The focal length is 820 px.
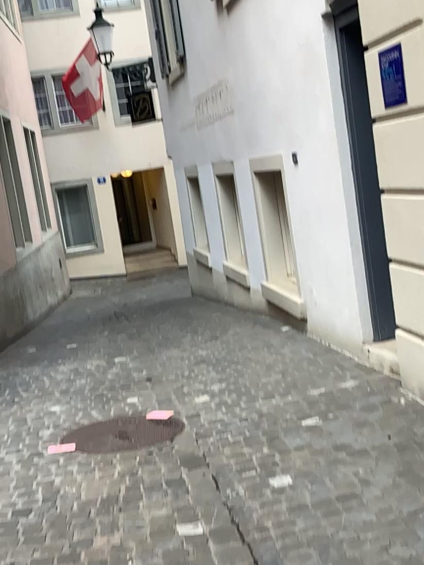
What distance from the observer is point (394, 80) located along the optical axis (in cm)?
398

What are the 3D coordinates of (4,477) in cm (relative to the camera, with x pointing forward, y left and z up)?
(406, 102, -96)

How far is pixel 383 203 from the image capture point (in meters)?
4.38

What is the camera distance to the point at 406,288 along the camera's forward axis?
4.22 m

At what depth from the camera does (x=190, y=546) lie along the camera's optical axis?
10.2 feet

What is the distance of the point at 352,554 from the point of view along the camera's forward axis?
289 centimetres

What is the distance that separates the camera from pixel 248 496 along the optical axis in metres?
3.50

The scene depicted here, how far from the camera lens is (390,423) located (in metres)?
4.04

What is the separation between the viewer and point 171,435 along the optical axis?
4502 millimetres

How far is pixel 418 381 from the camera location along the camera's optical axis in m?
4.25
